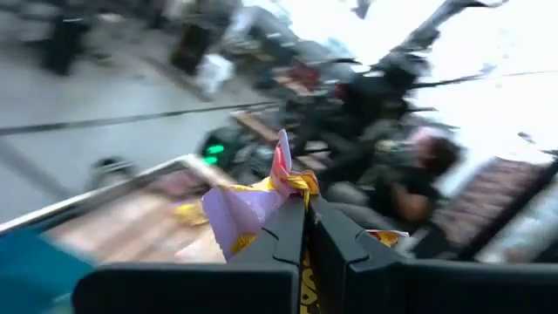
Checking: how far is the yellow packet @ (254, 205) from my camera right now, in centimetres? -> 10.8 cm
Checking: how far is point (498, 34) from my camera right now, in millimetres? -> 3387 mm
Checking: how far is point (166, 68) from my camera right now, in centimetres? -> 520.7 cm
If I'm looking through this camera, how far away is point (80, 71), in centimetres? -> 317.5 cm
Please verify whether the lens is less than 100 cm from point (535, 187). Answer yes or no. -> Yes
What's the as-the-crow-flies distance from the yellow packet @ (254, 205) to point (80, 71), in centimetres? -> 394.4 cm
